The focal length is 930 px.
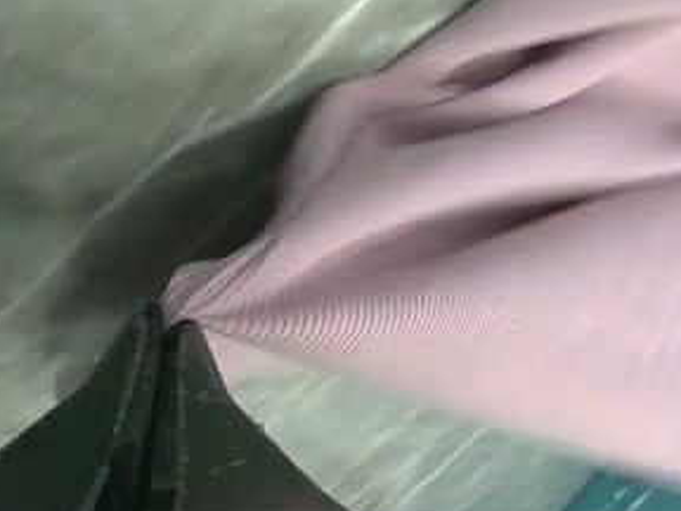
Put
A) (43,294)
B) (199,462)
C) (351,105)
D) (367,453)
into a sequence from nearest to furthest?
(199,462), (43,294), (351,105), (367,453)

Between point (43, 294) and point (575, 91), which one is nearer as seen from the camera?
point (43, 294)

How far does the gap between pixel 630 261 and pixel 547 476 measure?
0.358 m

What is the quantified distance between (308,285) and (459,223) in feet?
0.156

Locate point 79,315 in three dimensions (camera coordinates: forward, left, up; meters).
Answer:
(0.193, 0.056, -0.013)

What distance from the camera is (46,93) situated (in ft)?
0.495

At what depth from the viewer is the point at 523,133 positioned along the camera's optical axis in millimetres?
230

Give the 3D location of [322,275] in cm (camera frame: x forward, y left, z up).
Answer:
(19.7, 0.4, -0.4)

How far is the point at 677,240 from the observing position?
27.2 centimetres

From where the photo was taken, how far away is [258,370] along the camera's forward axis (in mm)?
258

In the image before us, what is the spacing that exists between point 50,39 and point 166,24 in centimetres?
2.3

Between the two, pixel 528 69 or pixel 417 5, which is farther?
pixel 528 69

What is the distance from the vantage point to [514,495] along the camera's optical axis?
561 mm

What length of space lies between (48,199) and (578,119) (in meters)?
0.140

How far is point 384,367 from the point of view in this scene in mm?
204

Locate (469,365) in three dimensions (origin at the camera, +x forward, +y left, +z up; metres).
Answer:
(0.217, -0.028, -0.025)

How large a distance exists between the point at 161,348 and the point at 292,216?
2.84 inches

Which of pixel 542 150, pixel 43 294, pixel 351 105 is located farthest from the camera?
pixel 542 150

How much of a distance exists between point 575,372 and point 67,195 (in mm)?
139

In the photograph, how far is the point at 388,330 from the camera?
199mm

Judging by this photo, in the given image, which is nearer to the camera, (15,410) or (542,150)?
(15,410)

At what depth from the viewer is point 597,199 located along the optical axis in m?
0.255

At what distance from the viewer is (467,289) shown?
21.3cm
